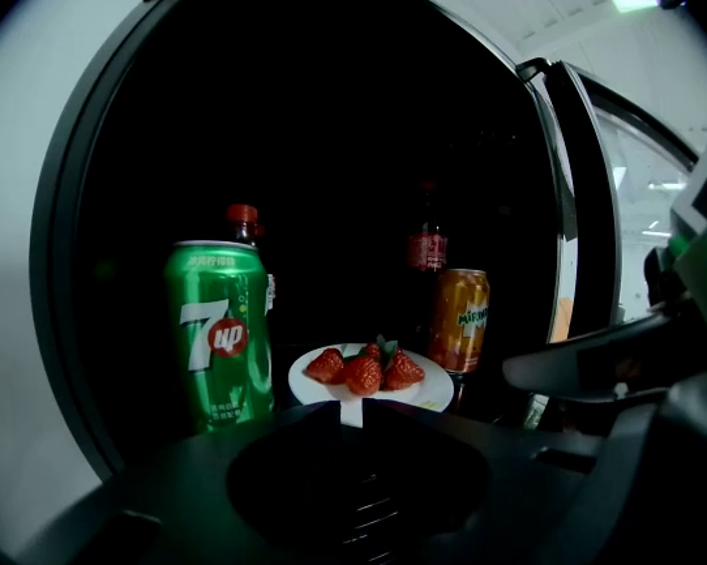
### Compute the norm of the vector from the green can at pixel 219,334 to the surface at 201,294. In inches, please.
~0.8 in

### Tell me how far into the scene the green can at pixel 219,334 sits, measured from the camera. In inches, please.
~3.0 in

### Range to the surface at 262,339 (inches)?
~3.9 in

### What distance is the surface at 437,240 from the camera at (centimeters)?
~23.3 cm

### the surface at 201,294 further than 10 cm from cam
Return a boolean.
false

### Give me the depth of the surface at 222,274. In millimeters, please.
~80 mm

